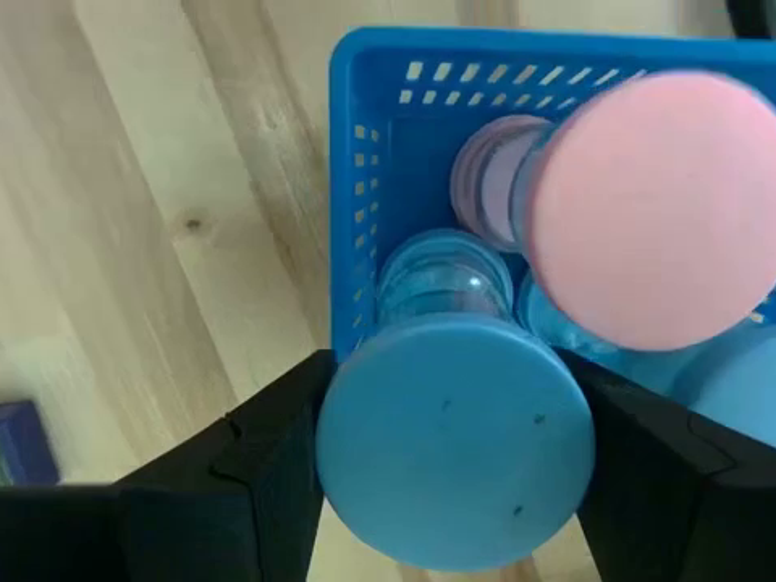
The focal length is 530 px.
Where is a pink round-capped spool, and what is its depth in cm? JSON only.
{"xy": [662, 210], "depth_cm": 8.1}
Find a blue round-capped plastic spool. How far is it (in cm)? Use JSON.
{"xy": [455, 437], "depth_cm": 8.0}
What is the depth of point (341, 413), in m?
0.08
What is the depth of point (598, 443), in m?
0.08
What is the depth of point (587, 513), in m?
0.09
